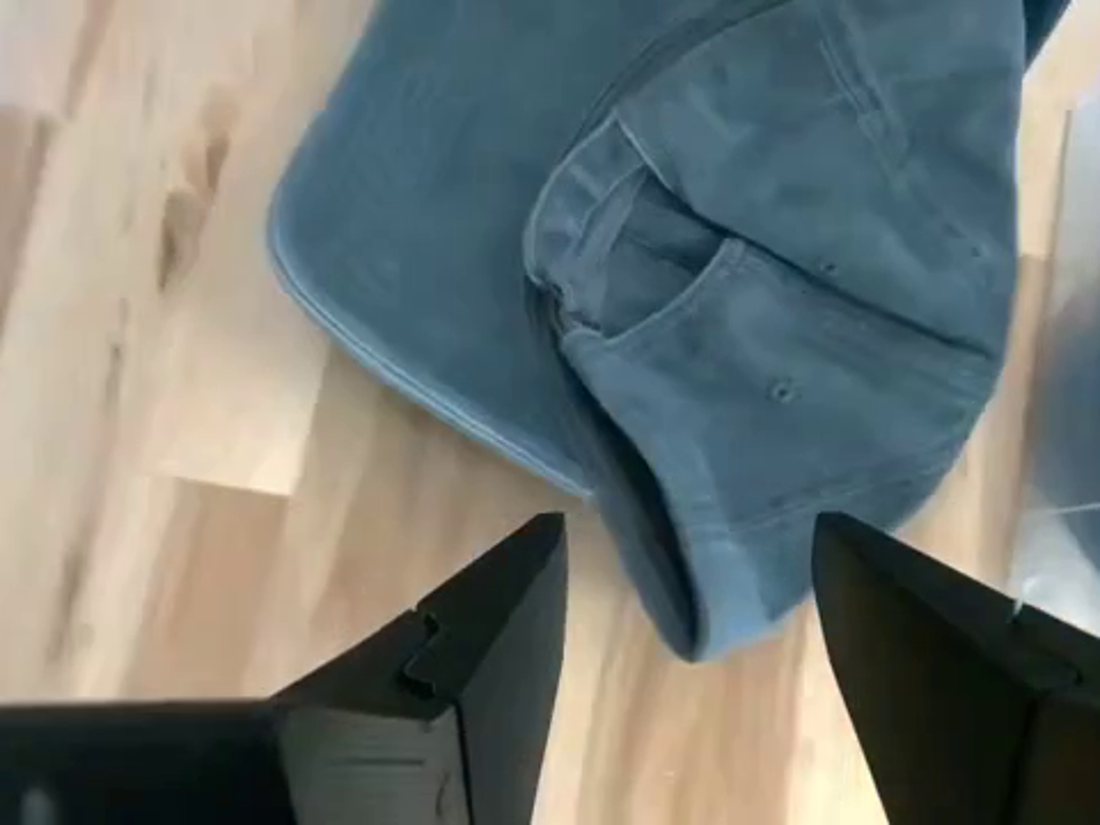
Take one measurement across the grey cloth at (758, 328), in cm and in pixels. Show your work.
Physical size ~ 20.0 cm
Edges: (333, 328), (1004, 328)
Size in pixels = 1004 - 333 = 671 px
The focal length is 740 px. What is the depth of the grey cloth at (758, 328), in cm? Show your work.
Distance = focal length * physical size / size in pixels = 740 * 20.0 / 671 = 22.1 cm
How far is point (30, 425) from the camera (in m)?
0.213
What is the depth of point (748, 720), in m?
0.235
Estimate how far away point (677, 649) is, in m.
0.188
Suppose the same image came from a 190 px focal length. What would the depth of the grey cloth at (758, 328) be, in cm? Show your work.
Distance = focal length * physical size / size in pixels = 190 * 20.0 / 671 = 5.7 cm
